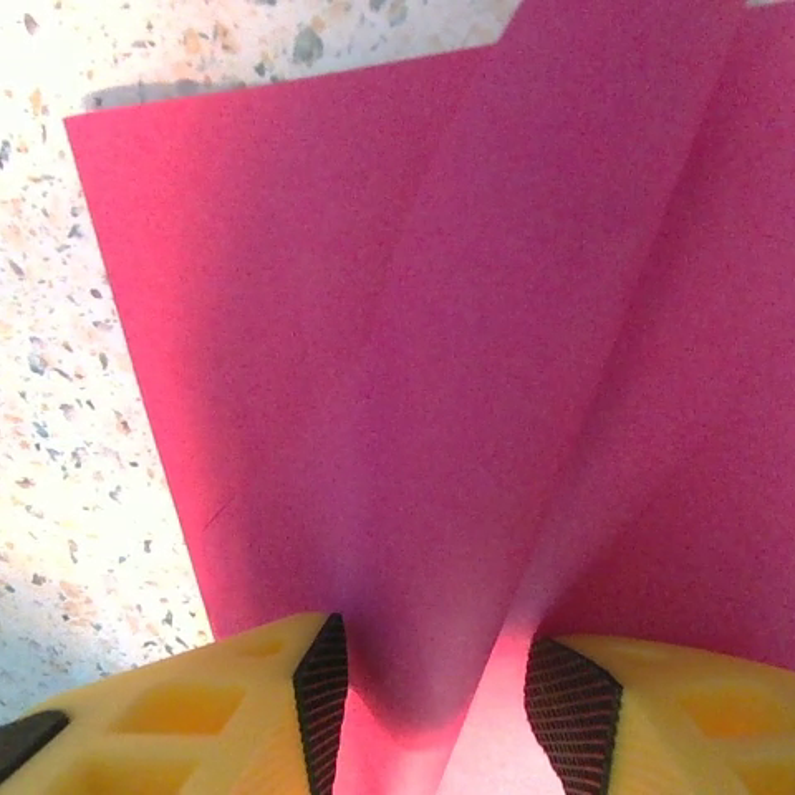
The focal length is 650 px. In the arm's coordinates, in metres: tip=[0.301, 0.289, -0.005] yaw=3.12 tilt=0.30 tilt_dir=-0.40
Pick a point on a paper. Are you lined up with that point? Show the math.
Paper: pixel (552, 338)
Where the gripper would land: (455, 645)
Error right in the picture ≈ 0.011 m
Error up in the picture ≈ 0.045 m
Picture right, in the arm's axes = (cos(yaw), sin(yaw)) = (cos(3.12), sin(3.12)) = (-1.000, 0.022)
Picture up, in the arm's axes = (-sin(yaw), cos(yaw)) = (-0.022, -1.000)
Move = error right · picture right + error up · picture up = 0.011 · (-1.000, 0.022) + 0.045 · (-0.022, -1.000) = (-0.012, -0.045) m
New position = tip + move = (0.301, 0.289) + (-0.012, -0.045) = (0.289, 0.244) m
Length of the move = √((-0.012)² + (-0.045)²) = 0.047 m
Lined up (within 0.02 m)? 0.047 ≥ 0.02, so no
